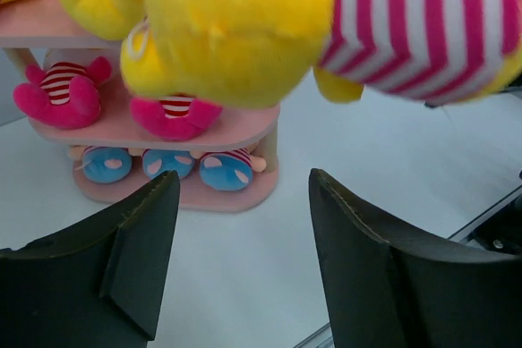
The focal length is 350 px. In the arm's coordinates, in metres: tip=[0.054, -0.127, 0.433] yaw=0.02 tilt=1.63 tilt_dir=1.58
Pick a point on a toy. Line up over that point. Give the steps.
Toy: pixel (59, 97)
Where the gripper would land: below the picture
Error right in the picture ≈ -0.266 m
Error up in the picture ≈ 0.272 m
Picture right, in the arm's axes = (cos(yaw), sin(yaw)) = (cos(0.02), sin(0.02)) = (1.000, 0.020)
Picture up, in the arm's axes = (-sin(yaw), cos(yaw)) = (-0.020, 1.000)
Move = error right * picture right + error up * picture up = -0.266 * (1.000, 0.020) + 0.272 * (-0.020, 1.000) = (-0.271, 0.267) m
Goal = tip + move = (0.054, -0.127) + (-0.271, 0.267) = (-0.217, 0.140) m
Length of the move = sqrt((-0.271)^2 + 0.267^2) = 0.380 m
Lined up already (within 0.02 m)? 0.380 >= 0.02, so no
